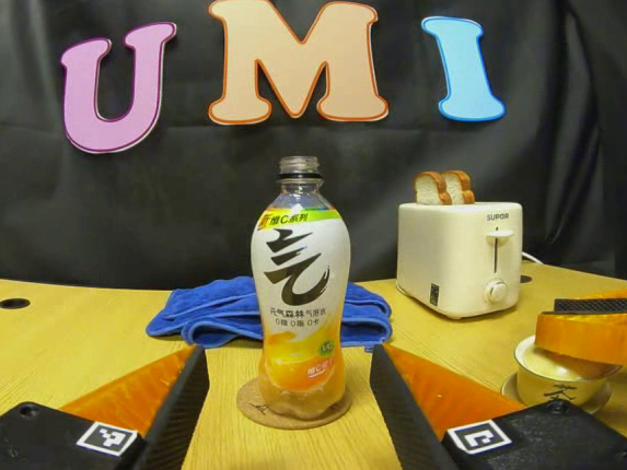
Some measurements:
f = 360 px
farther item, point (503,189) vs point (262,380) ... point (503,189)
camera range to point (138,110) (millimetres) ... 574
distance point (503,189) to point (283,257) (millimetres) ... 679
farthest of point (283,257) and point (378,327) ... point (378,327)
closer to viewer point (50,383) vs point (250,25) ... point (50,383)
